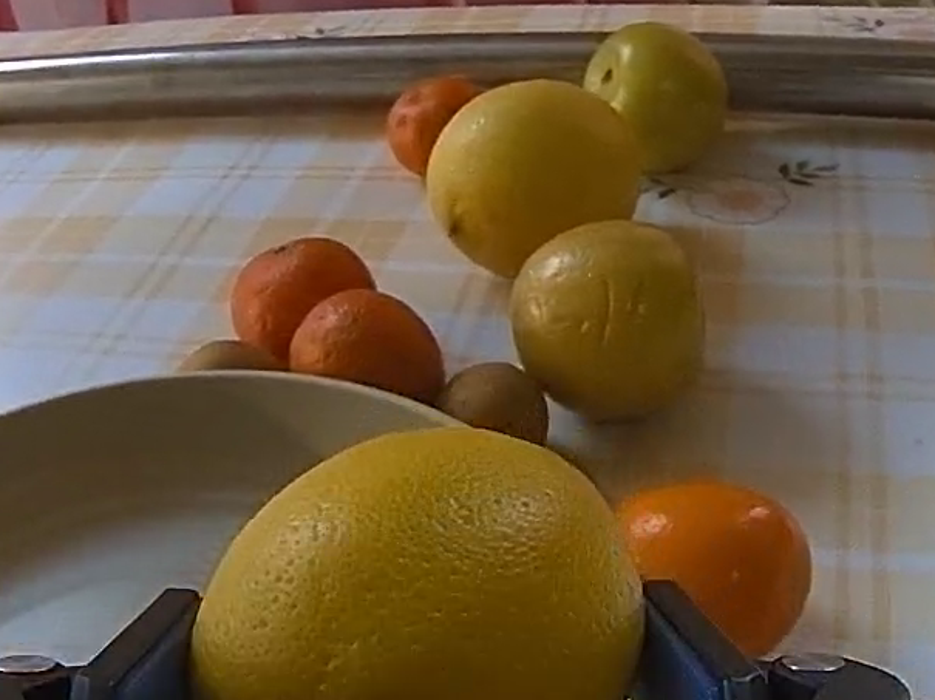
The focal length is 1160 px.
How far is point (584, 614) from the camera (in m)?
0.12
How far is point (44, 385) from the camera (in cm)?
32.0
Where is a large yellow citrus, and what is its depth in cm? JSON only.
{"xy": [416, 635], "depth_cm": 11.0}
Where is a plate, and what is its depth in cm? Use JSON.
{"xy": [30, 530], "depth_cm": 25.3}
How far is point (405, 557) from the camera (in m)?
0.11
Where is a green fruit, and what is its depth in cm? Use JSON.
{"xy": [648, 70], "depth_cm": 34.7}
